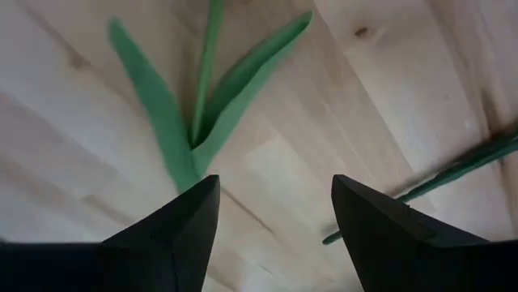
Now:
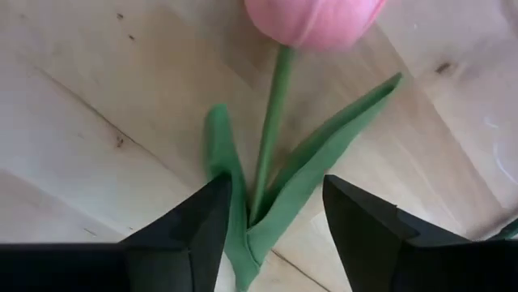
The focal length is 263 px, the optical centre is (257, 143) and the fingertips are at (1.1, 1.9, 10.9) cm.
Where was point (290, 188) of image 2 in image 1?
[226, 114]
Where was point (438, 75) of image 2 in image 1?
[357, 38]
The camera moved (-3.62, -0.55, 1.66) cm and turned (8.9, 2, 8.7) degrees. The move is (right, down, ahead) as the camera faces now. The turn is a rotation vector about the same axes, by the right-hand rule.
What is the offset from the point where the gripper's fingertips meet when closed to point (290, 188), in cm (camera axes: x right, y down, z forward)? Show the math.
Match in image 1: (226, 114)
Lens distortion: small
With the camera's turn undone = (226, 114) rotated by (-8.9, -2, -8.7) degrees = (216, 161)
Disparity in x = 216 - 290 = -74 px
Pixels from centre = 216 - 257 = -41 px
Depth = (focal length * move right - pixels from centre * move ahead) / disparity = (263 * (-3.62) - (-41) * 1.66) / (-74) = (-952.06 - (-68.06)) / (-74) = -884 / (-74) = 11.9 cm
Right of the camera = (x - centre x) * depth / focal length = (290 - 257) * 11.9 / 263 = 1.5 cm
Down from the camera = (y - centre y) * depth / focal length = (188 - 143) * 11.9 / 263 = 2.0 cm
Offset = (right, down, depth) - fingertips = (1.5, 2.0, 11.9) - (1.1, 1.9, 10.9) = (0.4, 0.1, 1.0) cm
Between the fingers? maybe
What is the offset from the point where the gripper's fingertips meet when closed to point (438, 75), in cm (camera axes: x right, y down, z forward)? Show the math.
Match in image 1: (357, 38)
Lens distortion: small
With the camera's turn undone = (357, 38) rotated by (-8.9, -2, -8.7) degrees = (329, 72)
Disparity in x = 329 - 438 = -109 px
Pixels from centre = 329 - 257 = 72 px
Depth = (focal length * move right - pixels from centre * move ahead) / disparity = (263 * (-3.62) - 72 * 1.66) / (-109) = (-952.06 - 119.52) / (-109) = -1071.58 / (-109) = 9.8 cm
Right of the camera = (x - centre x) * depth / focal length = (438 - 257) * 9.8 / 263 = 6.7 cm
Down from the camera = (y - centre y) * depth / focal length = (75 - 143) * 9.8 / 263 = -2.5 cm
Offset = (right, down, depth) - fingertips = (6.7, -2.5, 9.8) - (1.1, 1.9, 10.9) = (5.6, -4.4, -1.1) cm
Between the fingers? no
